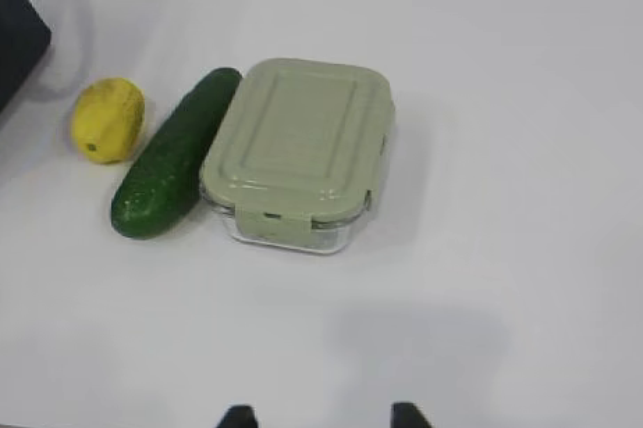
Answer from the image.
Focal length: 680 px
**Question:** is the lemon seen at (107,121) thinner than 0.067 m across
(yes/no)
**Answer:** Yes

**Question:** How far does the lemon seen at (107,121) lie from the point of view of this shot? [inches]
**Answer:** Approximately 18.4 in

